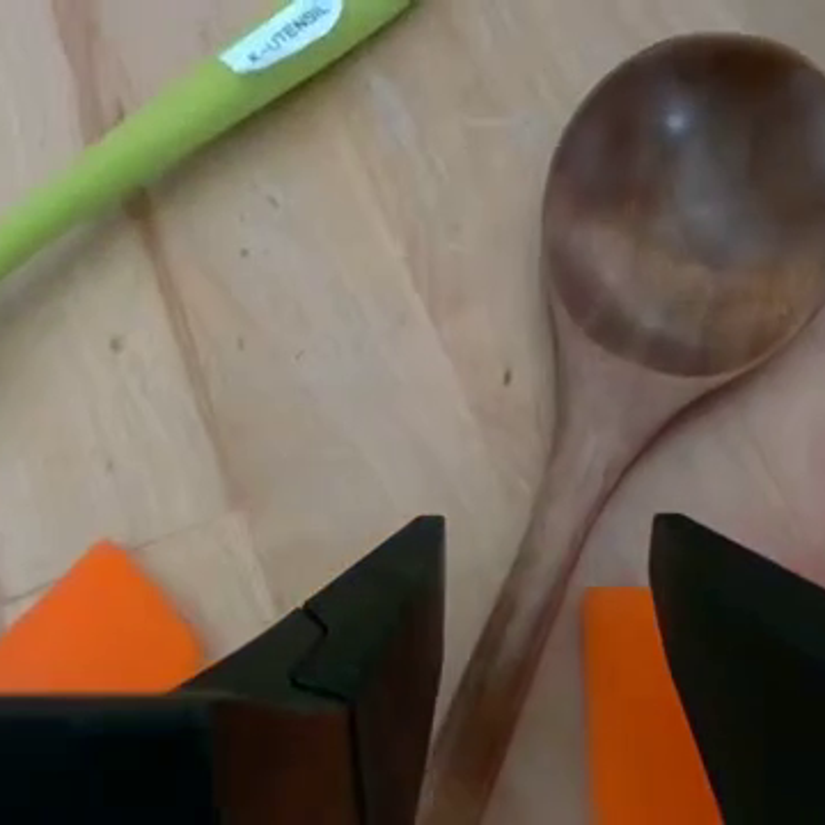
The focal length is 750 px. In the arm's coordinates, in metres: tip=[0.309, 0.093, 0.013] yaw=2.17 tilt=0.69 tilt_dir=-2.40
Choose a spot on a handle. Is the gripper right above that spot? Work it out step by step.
Handle: at (537, 551)
Going straight down, the gripper lands at: (549, 565)
Gap right in the picture: about -0.002 m
Gap up in the picture: about 0.003 m
Picture right, in the arm's axes = (cos(yaw), sin(yaw)) = (cos(2.17), sin(2.17)) = (-0.564, 0.826)
Picture up, in the arm's axes = (-sin(yaw), cos(yaw)) = (-0.826, -0.564)
Move = gap right * picture right + gap up * picture up = -0.002 * (-0.564, 0.826) + 0.003 * (-0.826, -0.564) = (-0.001, -0.003) m
Goal = tip + move = (0.309, 0.093) + (-0.001, -0.003) = (0.308, 0.090) m
Distance to move = sqrt((-0.001)^2 + (-0.003)^2) = 0.003 m
Lined up (within 0.02 m)? 0.003 < 0.02, so yes
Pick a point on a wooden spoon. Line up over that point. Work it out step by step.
Wooden spoon: at (700, 207)
Going straight down, the gripper lands at: (549, 565)
Gap right in the picture: about 0.030 m
Gap up in the picture: about 0.064 m
Picture right, in the arm's axes = (cos(yaw), sin(yaw)) = (cos(2.17), sin(2.17)) = (-0.564, 0.826)
Picture up, in the arm's axes = (-sin(yaw), cos(yaw)) = (-0.826, -0.564)
Move = gap right * picture right + gap up * picture up = 0.030 * (-0.564, 0.826) + 0.064 * (-0.826, -0.564) = (-0.070, -0.011) m
Goal = tip + move = (0.309, 0.093) + (-0.070, -0.011) = (0.239, 0.082) m
Distance to move = sqrt((-0.070)^2 + (-0.011)^2) = 0.071 m
Lined up before the move (within 0.02 m)? 0.071 >= 0.02, so no
